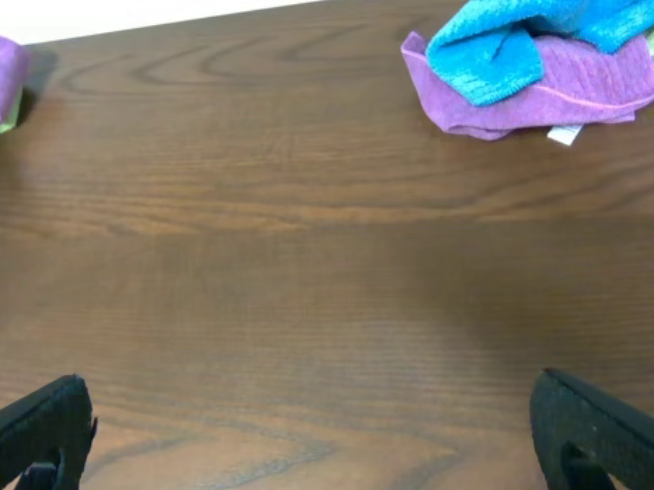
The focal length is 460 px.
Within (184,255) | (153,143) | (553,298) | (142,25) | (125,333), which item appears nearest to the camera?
(553,298)

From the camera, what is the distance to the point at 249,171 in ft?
1.480

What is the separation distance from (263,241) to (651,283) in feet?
0.980

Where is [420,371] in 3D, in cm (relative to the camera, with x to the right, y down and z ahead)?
(6.6, 9.1, 32.9)

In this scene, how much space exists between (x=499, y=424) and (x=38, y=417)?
0.961ft

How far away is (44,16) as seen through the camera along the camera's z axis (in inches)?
24.82

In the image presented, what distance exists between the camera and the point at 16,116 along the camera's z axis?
1.823 ft

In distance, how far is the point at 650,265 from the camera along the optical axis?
1.127 ft

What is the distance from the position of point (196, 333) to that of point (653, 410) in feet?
1.059

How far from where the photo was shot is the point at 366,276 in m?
0.374

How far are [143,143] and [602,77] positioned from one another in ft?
1.474

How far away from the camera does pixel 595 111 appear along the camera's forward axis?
14.95 inches

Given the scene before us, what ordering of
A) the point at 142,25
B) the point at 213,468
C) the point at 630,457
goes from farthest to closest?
the point at 142,25, the point at 213,468, the point at 630,457

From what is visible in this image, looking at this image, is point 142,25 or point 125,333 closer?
point 125,333

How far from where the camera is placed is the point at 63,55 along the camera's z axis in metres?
0.621

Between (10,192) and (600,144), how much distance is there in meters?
0.604

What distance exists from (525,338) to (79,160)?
487 millimetres

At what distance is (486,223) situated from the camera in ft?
1.252

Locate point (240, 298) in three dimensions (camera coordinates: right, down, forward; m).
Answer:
(-0.074, 0.045, 0.381)

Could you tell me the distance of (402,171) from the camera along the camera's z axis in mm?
421

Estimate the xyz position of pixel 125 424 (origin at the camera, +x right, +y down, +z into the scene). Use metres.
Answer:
(-0.156, 0.139, 0.341)

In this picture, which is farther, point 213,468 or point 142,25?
point 142,25
